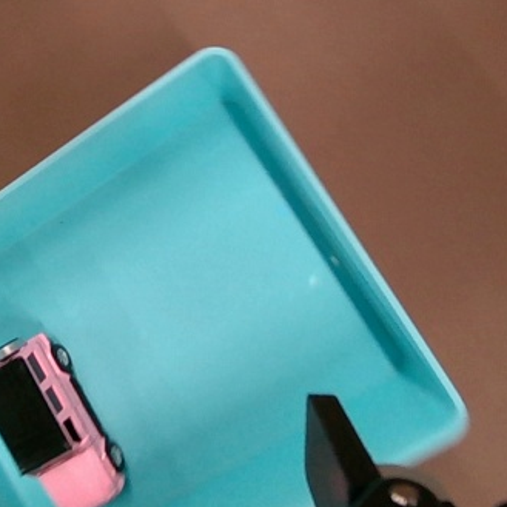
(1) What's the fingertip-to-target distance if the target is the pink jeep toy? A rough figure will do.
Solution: Roughly 10 inches.
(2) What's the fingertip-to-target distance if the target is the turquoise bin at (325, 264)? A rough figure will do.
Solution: Roughly 10 inches.
